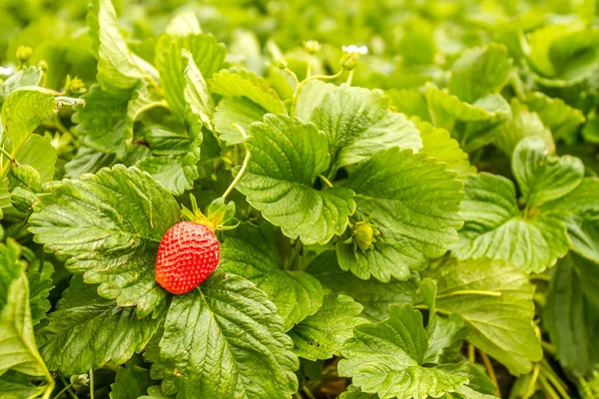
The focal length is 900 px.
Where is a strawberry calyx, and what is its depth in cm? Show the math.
Position in the image: (212, 213)
Edge pixels: (181, 210), (234, 215)
Span in the image = sqrt((234 - 181)^2 + (215 - 210)^2) = 53 px
Physical span: about 2.7 cm
Distance from the camera = focal length * physical span / span in the image = 900 * 2.7 / 53 = 45.8 cm
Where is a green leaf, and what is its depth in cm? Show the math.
Position in the image: (109, 231)
Edge pixels: (63, 182), (165, 297)
Span in the image = sqrt((165 - 63)^2 + (297 - 182)^2) = 154 px
Physical span: about 7.5 cm
Distance from the camera = focal length * physical span / span in the image = 900 * 7.5 / 154 = 43.8 cm
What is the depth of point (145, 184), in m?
0.450
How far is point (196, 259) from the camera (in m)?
0.438
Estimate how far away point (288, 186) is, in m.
0.495
